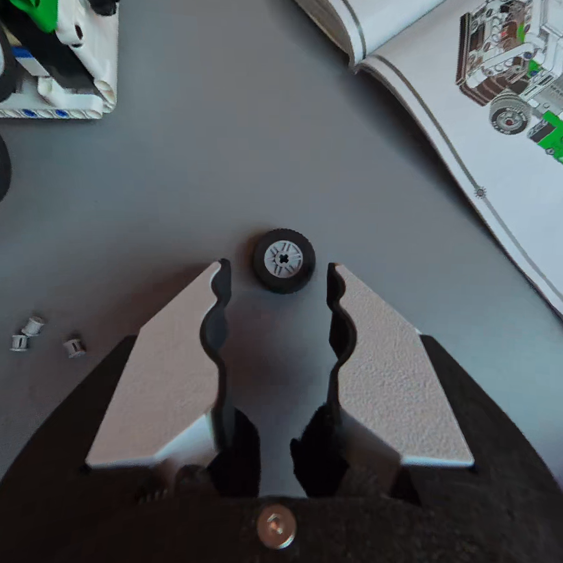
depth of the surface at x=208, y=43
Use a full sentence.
Relative to the camera, the surface at x=208, y=43 sits at a depth of 7.3 in.
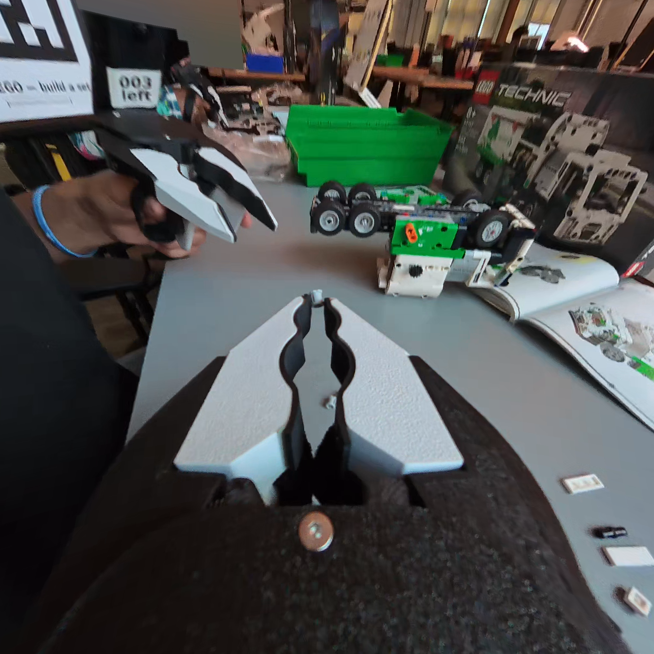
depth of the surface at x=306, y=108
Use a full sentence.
Relative to the camera, the surface at x=306, y=108 sits at a depth of 25.2 in.
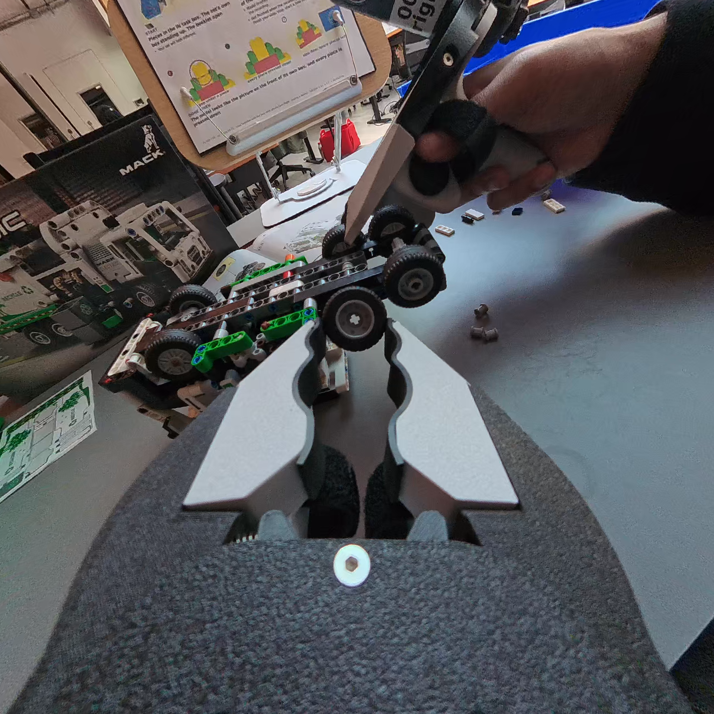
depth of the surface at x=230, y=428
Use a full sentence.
Relative to the camera, the surface at x=230, y=428 sits at a depth of 3.2 in.
